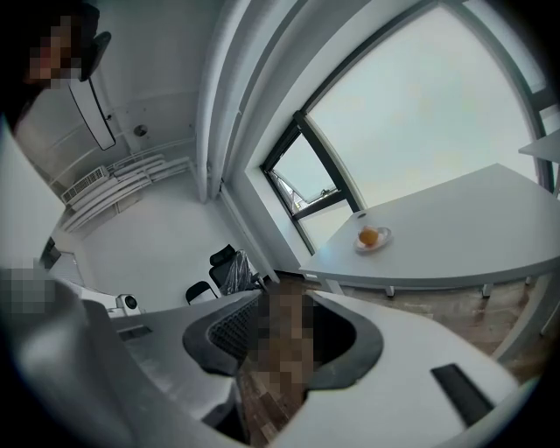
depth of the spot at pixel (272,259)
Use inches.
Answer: 94.6 inches from the camera.
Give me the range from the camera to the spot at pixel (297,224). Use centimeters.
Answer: Maybe 186.6 centimeters.
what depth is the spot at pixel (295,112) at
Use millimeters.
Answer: That's 1051 millimeters.
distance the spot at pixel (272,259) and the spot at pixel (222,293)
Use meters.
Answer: That's roughly 1.221 meters.
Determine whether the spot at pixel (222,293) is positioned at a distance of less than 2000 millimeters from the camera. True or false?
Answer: true
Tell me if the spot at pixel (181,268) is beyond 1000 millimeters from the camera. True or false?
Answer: true
